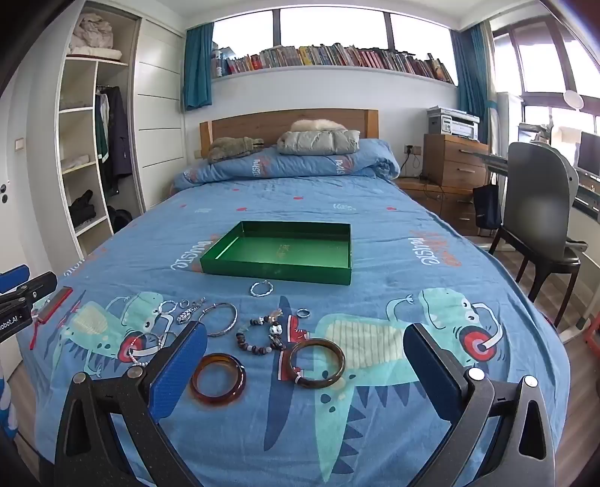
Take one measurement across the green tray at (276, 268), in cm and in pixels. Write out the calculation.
Physical span ≈ 30.8 cm
Opposite edges: (214, 244), (351, 255)
Span in pixels = √((351 - 214)² + (255 - 244)²) = 137 px
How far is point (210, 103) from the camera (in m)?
1.61
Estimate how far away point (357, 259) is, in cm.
48.1
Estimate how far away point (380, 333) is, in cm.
30.2
